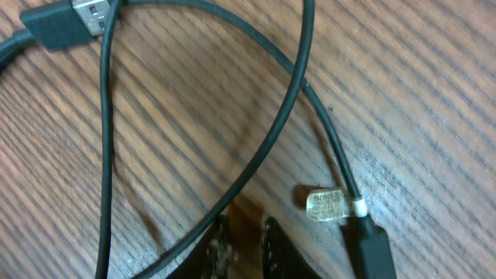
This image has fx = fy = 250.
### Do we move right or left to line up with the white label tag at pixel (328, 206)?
Right, I think.

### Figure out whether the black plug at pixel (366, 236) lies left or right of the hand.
Hmm, right.

